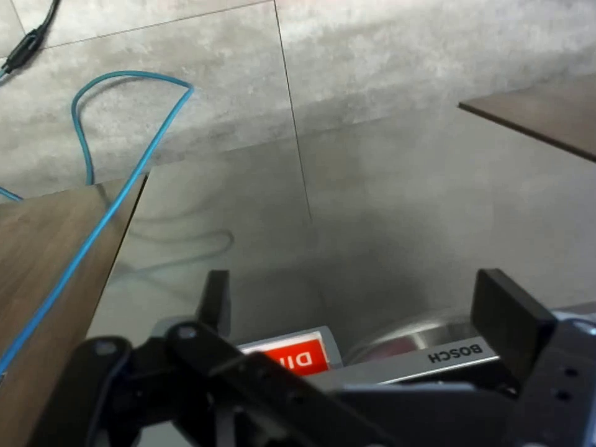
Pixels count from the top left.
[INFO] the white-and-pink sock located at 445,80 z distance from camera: Not found
[INFO] the point at 433,83 distance to camera: 97.9 cm
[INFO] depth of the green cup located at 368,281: Green cup not found
[INFO] the point at 402,300 depth (from camera): 39.5 cm
